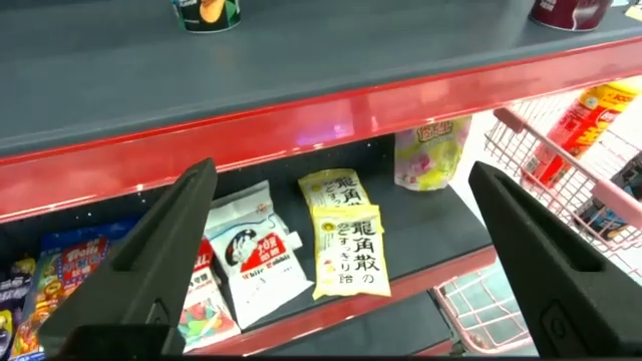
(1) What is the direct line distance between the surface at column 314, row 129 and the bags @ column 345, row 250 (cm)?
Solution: around 38.4 centimeters
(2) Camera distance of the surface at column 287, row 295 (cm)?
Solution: around 55.9 centimeters
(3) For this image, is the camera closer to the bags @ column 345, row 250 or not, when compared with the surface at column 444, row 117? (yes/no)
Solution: no
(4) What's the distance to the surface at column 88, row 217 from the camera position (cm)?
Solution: around 62.1 centimeters
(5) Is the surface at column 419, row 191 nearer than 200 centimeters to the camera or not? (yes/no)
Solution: yes
